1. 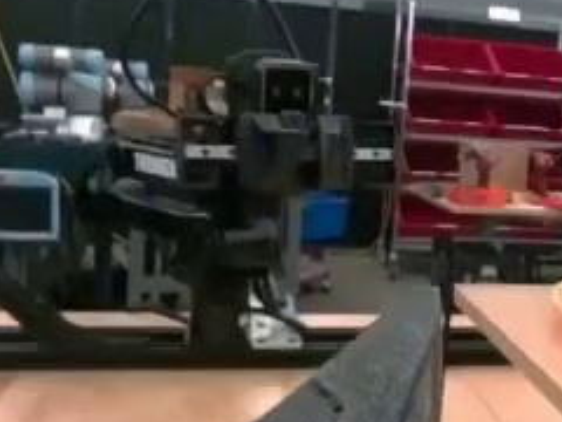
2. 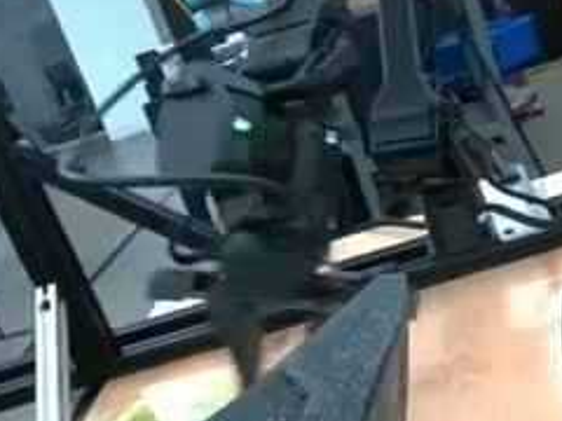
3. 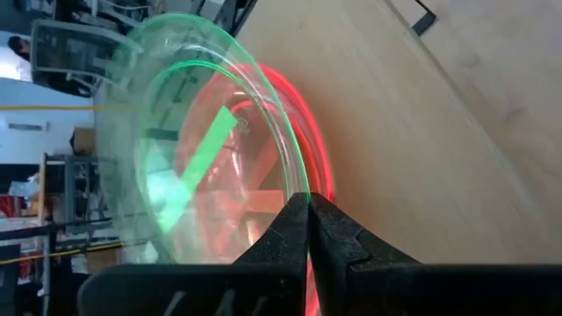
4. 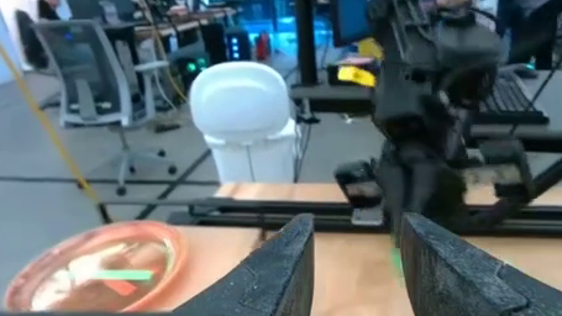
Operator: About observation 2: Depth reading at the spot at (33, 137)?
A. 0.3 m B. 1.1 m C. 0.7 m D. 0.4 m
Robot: C.
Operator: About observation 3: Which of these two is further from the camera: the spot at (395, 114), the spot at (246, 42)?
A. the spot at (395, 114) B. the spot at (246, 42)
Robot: B.
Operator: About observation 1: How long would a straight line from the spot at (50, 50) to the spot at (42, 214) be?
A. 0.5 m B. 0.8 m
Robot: A.
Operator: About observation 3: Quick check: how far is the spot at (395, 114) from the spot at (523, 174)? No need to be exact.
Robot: 0.1 m.
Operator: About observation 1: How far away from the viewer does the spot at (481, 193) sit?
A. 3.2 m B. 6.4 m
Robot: A.
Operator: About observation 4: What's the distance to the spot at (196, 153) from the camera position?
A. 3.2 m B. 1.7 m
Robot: A.
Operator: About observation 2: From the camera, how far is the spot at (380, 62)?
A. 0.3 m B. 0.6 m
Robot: B.
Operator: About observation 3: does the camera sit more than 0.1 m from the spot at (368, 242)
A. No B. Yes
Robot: A.
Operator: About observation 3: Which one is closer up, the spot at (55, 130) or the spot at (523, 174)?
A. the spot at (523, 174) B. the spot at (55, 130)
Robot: A.
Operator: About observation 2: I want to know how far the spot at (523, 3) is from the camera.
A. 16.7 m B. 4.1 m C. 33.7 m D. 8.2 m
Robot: B.
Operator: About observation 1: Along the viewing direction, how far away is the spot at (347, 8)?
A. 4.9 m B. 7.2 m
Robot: A.
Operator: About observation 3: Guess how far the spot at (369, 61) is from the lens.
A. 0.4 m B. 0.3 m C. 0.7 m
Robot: B.
